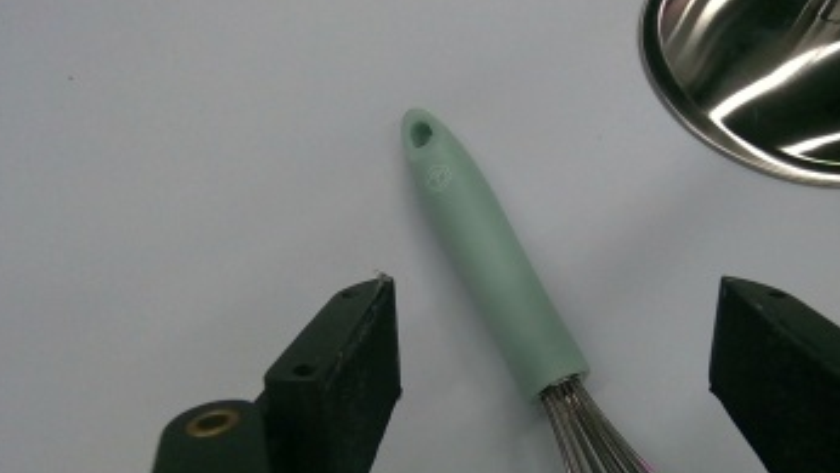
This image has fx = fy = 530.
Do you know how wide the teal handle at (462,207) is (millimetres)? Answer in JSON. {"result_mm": 23}
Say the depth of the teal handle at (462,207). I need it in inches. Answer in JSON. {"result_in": 7.0}
